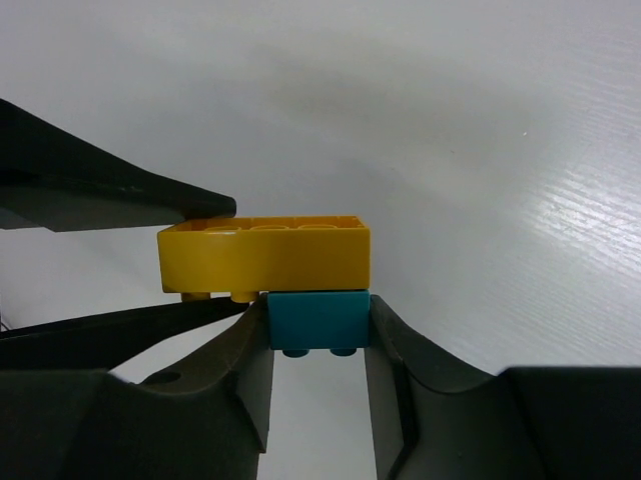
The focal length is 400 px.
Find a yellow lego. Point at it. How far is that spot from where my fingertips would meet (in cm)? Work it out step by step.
Where the fingertips would meet: pixel (320, 304), depth ~ 14.9 cm
Yellow lego: pixel (243, 257), depth ~ 11.9 cm
Ahead = object depth - fingertip depth = 11.9 - 14.9 = -3.0 cm
Right of the fingertips ~ -2.3 cm
Down from the fingertips ~ -1.9 cm
Distance = sqrt(ahead**2 + right**2 + down**2) = sqrt((-3.0)**2 + (-2.3)**2 + (-1.9)**2) = 4.2 cm
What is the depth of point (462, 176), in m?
0.229
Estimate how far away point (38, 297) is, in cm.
43.3
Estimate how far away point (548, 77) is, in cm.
20.3
